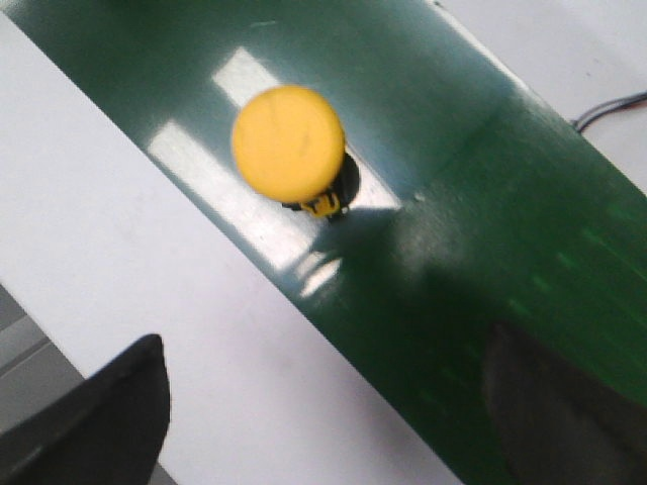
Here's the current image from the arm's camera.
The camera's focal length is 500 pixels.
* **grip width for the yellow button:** 0.03 meters.
